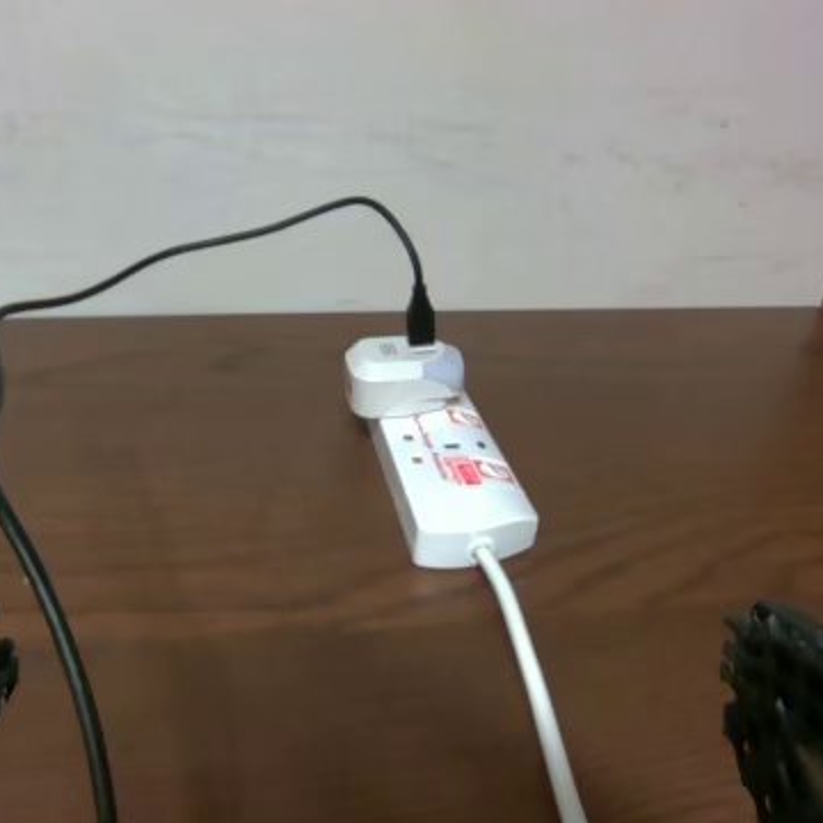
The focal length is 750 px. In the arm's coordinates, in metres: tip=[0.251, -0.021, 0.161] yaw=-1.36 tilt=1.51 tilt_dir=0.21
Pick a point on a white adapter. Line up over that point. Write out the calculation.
White adapter: at (462, 504)
Where the gripper would land: below the image
Error right in the image ≈ 0.056 m
Error up in the image ≈ 0.225 m
Image right, in the arm's axes = (cos(yaw), sin(yaw)) = (cos(-1.36), sin(-1.36)) = (0.209, -0.978)
Image up, in the arm's axes = (-sin(yaw), cos(yaw)) = (0.978, 0.209)
Move = error right * image right + error up * image up = 0.056 * (0.209, -0.978) + 0.225 * (0.978, 0.209) = (0.232, -0.008) m
New position = tip + move = (0.251, -0.021) + (0.232, -0.008) = (0.483, -0.029) m
Distance to move = sqrt(0.232^2 + (-0.008)^2) = 0.232 m
Lined up already (within 0.02 m)? 0.232 >= 0.02, so no
